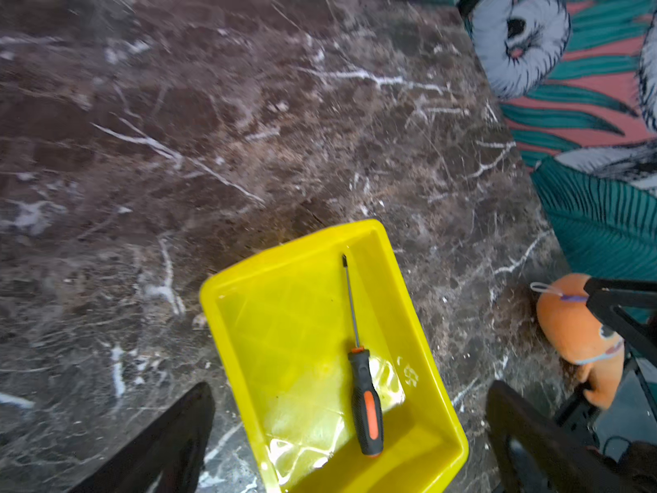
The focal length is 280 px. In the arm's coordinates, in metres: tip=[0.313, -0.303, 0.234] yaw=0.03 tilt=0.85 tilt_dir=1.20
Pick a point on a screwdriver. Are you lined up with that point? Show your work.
Screwdriver: pixel (366, 404)
Spot straight below the gripper: (261, 356)
Error right in the picture ≈ 0.102 m
Error up in the picture ≈ -0.045 m
Picture right, in the arm's axes = (cos(yaw), sin(yaw)) = (cos(0.03), sin(0.03)) = (1.000, 0.030)
Picture up, in the arm's axes = (-sin(yaw), cos(yaw)) = (-0.030, 1.000)
Move = error right × picture right + error up × picture up = 0.102 × (1.000, 0.030) + (-0.045) × (-0.030, 1.000) = (0.103, -0.042) m
Target = tip + move = (0.313, -0.303) + (0.103, -0.042) = (0.416, -0.345) m
Distance to move = √(0.103² + (-0.042)²) = 0.111 m
Lined up (within 0.02 m)? 0.111 ≥ 0.02, so no
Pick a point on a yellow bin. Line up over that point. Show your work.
Yellow bin: pixel (275, 302)
Spot straight below the gripper: (261, 356)
Error right in the picture ≈ 0.010 m
Error up in the picture ≈ 0.050 m
Picture right, in the arm's axes = (cos(yaw), sin(yaw)) = (cos(0.03), sin(0.03)) = (1.000, 0.030)
Picture up, in the arm's axes = (-sin(yaw), cos(yaw)) = (-0.030, 1.000)
Move = error right × picture right + error up × picture up = 0.010 × (1.000, 0.030) + 0.050 × (-0.030, 1.000) = (0.009, 0.050) m
Target = tip + move = (0.313, -0.303) + (0.009, 0.050) = (0.322, -0.253) m
Distance to move = √(0.009² + 0.050²) = 0.051 m
Lined up already (within 0.02 m)? 0.051 ≥ 0.02, so no
